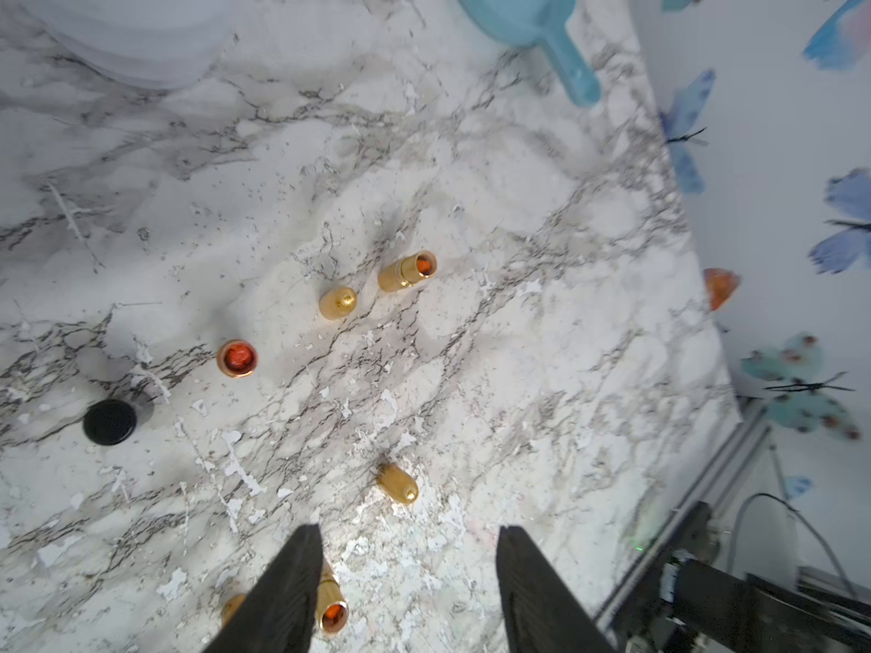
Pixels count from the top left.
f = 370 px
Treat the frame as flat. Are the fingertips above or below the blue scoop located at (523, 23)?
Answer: The fingertips appear below the blue scoop located at (523, 23) in the frame.
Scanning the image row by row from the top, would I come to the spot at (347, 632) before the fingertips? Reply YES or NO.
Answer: NO.
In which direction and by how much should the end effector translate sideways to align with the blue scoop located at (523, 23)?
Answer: Roughly 10.5cm right.
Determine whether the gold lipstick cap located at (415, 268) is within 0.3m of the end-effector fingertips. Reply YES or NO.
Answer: YES.
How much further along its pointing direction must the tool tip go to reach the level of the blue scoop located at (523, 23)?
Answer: Around 34.9cm forward.
